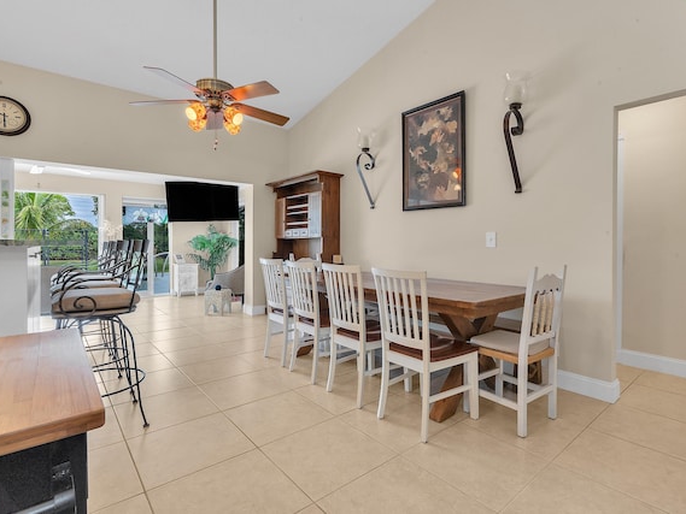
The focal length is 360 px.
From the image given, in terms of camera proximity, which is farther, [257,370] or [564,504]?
[257,370]

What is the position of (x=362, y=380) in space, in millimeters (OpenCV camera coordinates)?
(132, 837, 2451)

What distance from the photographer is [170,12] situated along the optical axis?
3295 mm

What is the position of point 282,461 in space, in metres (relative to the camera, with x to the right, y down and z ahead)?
(-0.31, 1.05, 1.87)

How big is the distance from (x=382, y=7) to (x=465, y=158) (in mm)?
1707

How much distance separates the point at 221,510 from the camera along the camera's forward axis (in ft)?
5.07

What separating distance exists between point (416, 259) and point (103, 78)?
402 centimetres

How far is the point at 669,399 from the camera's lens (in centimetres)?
252

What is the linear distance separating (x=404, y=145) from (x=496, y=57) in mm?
1119

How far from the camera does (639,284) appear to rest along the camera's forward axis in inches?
124

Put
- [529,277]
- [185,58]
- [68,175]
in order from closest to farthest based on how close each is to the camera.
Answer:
[529,277]
[185,58]
[68,175]

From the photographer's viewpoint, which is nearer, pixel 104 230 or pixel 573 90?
pixel 573 90

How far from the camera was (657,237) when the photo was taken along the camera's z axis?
303cm

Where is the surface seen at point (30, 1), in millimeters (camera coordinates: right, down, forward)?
(-2608, -2138, 3104)

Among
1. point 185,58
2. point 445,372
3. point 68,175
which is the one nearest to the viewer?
point 445,372

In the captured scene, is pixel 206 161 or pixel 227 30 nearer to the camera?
pixel 227 30

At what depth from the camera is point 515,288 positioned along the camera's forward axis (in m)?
2.77

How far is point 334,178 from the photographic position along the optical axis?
471 centimetres

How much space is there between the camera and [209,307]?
5.59m

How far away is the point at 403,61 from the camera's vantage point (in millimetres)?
3875

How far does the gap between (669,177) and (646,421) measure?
2.01m

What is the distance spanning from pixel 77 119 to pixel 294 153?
8.86 feet

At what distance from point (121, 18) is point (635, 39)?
4.11 metres
